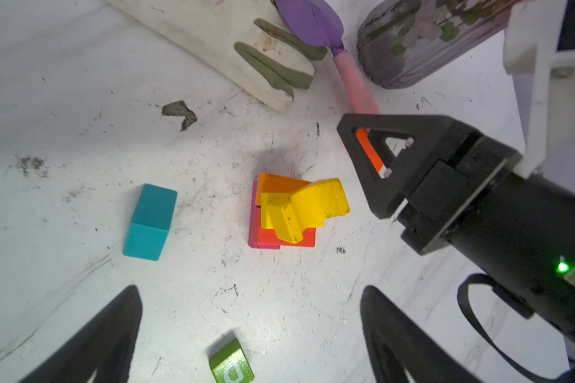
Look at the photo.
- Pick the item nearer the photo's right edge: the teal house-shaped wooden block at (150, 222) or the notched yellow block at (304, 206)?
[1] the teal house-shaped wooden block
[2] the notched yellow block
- [2] the notched yellow block
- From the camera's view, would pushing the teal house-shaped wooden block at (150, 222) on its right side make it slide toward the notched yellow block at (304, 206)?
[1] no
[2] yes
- [1] no
